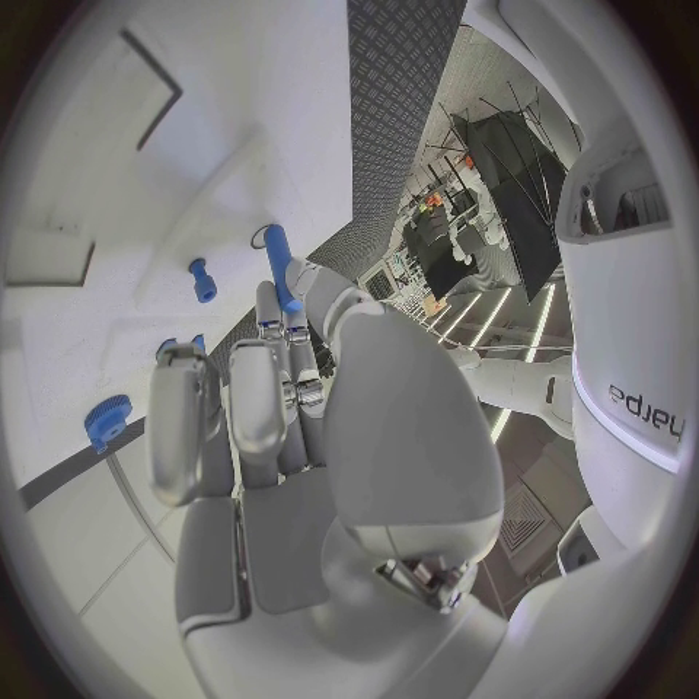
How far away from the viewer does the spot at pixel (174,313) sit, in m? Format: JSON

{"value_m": 0.113}

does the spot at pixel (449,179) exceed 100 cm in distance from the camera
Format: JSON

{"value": true}

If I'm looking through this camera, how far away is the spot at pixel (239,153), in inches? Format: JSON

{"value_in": 2.5}

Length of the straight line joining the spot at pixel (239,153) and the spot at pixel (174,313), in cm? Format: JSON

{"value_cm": 10.6}

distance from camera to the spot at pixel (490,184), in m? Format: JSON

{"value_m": 1.001}

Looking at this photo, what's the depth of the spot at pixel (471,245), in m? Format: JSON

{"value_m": 1.942}

